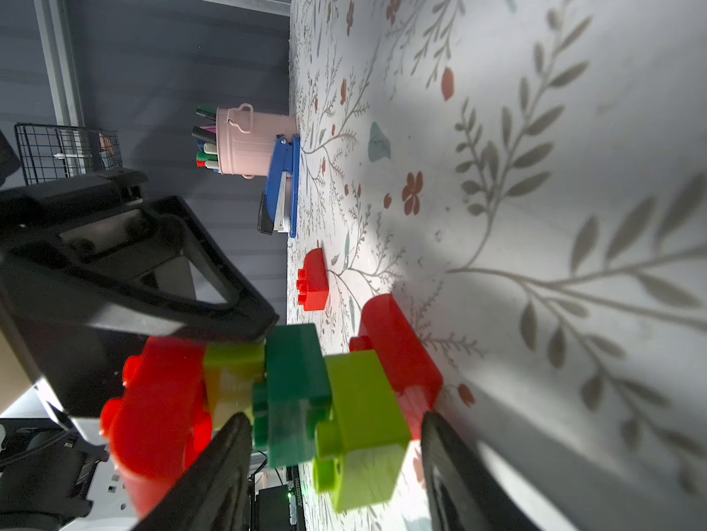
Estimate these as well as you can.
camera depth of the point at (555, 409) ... 6.1 centimetres.
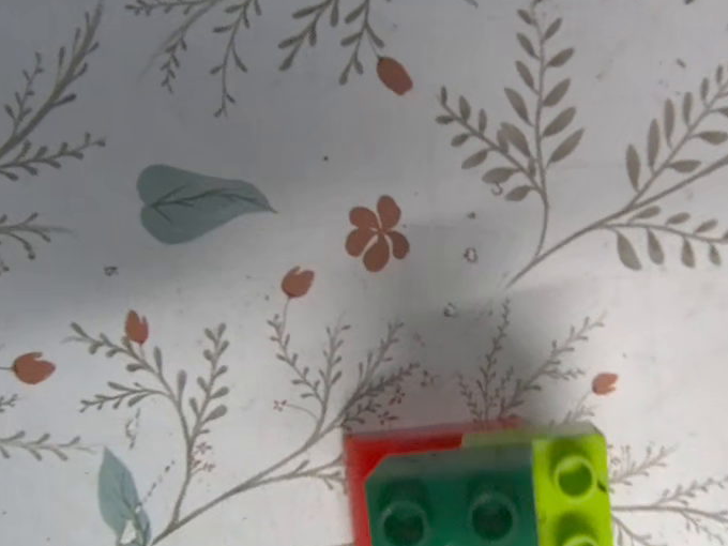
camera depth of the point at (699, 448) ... 17.6 centimetres.
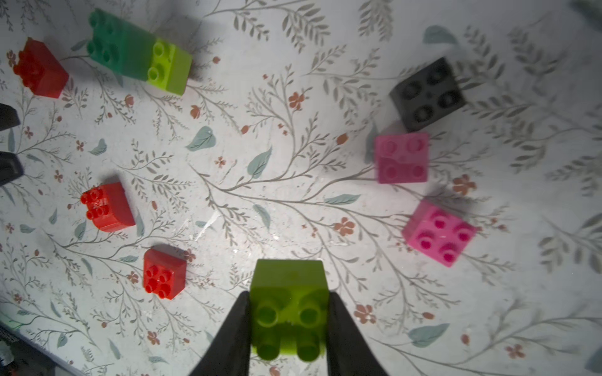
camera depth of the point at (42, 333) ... 31.1 centimetres.
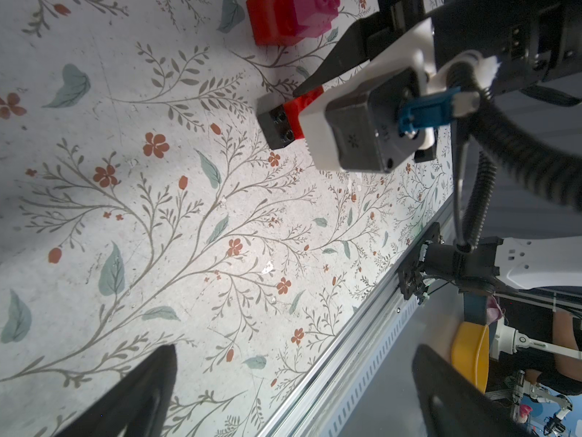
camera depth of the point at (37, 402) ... 13.8 centimetres.
